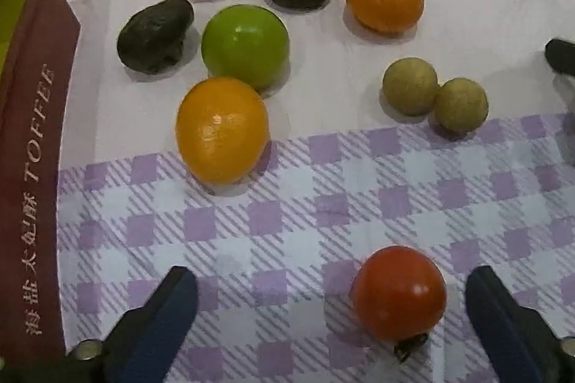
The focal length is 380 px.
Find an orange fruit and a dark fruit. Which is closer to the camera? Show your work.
Orange fruit: pixel (223, 128), depth ~ 12.5 cm
Dark fruit: pixel (151, 39), depth ~ 14.7 cm
Compare the depths: 12.5 < 14.7
Closer: orange fruit
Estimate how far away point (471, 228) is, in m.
0.145
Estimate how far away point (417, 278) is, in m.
0.112
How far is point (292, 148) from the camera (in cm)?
15.4
